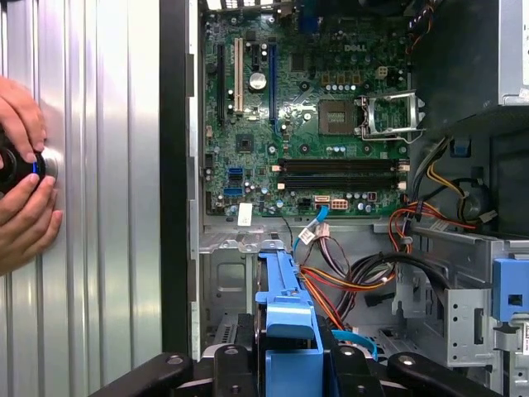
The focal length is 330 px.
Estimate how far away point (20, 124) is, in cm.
36.4
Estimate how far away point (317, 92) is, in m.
0.390
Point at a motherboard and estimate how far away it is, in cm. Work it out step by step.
Position in the image: (289, 152)
Opposite edges: (305, 214), (307, 31)
Apparent size = √((307 - 305)² + (214 - 31)²) = 183 px
Physical size ≈ 21.9 cm
Distance = focal length · physical size / apparent size = 330 · 21.9 / 183 = 39.5 cm
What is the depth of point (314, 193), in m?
0.390
